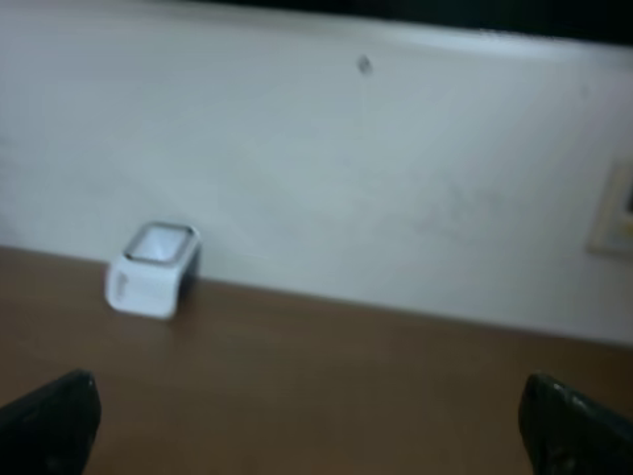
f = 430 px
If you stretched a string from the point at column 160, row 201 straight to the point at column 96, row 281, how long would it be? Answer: 0.147 metres.
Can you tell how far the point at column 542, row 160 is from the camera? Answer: 0.568 metres.
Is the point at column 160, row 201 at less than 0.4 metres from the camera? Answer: No.
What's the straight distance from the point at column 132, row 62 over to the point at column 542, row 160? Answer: 0.574 metres.
